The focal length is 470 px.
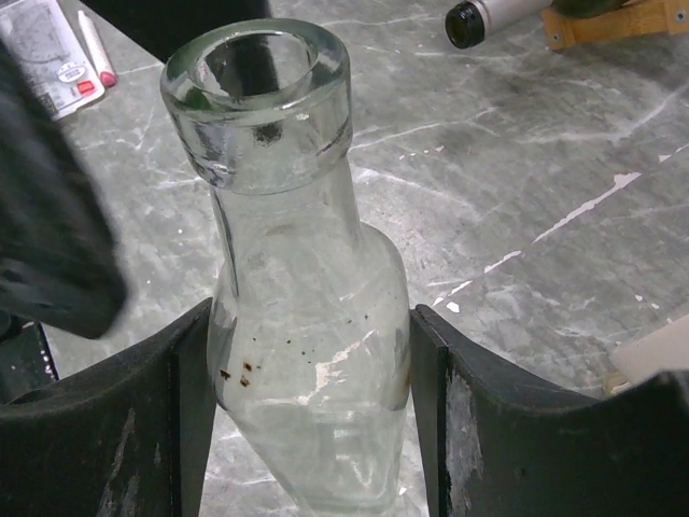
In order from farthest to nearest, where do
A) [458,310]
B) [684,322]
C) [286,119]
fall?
1. [458,310]
2. [684,322]
3. [286,119]

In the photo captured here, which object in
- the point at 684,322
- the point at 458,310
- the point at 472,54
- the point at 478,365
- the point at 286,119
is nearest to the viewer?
the point at 286,119

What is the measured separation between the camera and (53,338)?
326mm

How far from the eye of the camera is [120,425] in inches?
2.94

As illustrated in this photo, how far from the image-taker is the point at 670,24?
30.1cm

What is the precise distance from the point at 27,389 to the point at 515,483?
34.9 centimetres

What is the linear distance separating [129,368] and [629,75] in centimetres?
43.6

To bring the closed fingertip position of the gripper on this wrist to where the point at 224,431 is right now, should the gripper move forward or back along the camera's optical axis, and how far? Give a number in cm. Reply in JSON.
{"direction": "forward", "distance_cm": 14.5}

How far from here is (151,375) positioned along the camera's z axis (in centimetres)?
8.8

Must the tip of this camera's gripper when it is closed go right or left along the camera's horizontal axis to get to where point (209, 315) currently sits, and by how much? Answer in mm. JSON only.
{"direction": "left", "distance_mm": 29}

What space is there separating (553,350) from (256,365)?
25.2 cm

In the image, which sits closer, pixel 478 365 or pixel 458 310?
pixel 478 365

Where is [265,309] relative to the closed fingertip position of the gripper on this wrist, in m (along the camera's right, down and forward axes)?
(-0.009, -0.007, -0.050)

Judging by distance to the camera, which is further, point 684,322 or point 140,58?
point 140,58

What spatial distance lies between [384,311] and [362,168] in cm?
26.8

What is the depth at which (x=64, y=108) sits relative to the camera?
1.336 feet

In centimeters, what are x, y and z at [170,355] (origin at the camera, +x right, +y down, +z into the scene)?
(-3.7, 2.1, 9.8)

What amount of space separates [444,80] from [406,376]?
0.333m

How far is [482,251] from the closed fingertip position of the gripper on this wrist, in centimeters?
21.0

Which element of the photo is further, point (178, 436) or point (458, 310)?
point (458, 310)

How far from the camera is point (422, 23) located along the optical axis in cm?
42.1

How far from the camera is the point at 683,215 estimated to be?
0.331 meters

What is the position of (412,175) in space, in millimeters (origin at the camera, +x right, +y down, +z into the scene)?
(52, -64, 359)

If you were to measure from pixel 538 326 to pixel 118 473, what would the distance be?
28.4 cm

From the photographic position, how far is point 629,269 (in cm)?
31.8

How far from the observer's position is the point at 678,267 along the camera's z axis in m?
0.316

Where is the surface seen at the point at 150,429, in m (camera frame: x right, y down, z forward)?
(-0.036, 0.032, 0.087)
